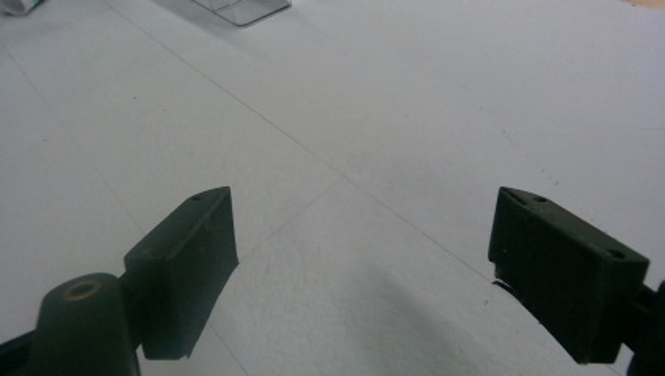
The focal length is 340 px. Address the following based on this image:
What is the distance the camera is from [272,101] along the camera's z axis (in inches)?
8.75

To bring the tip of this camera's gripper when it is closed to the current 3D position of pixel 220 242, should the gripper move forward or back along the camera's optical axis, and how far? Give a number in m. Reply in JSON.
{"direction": "back", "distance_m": 0.023}

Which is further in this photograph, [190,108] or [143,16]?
[143,16]

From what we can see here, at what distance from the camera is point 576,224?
7.2 centimetres

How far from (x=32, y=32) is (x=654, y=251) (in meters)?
0.455

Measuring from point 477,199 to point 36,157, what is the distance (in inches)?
9.78

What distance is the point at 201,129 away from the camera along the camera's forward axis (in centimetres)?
20.9

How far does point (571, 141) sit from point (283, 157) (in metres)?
0.162

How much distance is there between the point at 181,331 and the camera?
0.222 ft

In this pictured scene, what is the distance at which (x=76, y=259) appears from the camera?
0.157 m

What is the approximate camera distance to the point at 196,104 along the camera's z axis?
0.224m

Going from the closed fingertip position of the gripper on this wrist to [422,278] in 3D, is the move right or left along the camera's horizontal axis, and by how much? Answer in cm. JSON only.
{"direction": "right", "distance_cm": 3.0}

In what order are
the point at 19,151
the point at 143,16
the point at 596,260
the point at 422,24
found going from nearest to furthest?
the point at 596,260, the point at 19,151, the point at 422,24, the point at 143,16

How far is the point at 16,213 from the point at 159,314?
0.168 m

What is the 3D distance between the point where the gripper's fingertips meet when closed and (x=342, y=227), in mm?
51

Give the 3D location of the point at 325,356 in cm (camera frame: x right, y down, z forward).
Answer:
(-0.2, 6.3, 12.7)

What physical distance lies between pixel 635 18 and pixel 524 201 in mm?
301

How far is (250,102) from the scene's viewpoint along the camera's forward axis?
0.223m

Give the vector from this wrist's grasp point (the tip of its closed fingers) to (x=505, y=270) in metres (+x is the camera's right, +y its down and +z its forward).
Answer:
(0.037, 0.015, -0.023)

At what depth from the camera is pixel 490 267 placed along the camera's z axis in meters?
0.146

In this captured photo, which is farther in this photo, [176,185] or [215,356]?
[176,185]

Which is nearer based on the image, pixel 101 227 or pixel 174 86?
pixel 101 227

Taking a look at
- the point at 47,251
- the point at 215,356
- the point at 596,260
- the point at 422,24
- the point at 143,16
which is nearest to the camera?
the point at 596,260

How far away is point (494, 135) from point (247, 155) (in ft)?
0.465

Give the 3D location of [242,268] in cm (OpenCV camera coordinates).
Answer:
(-4.0, 3.6, 15.1)

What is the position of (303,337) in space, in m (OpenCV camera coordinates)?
(-0.011, 0.058, 0.132)

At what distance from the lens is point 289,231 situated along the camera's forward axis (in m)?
0.162
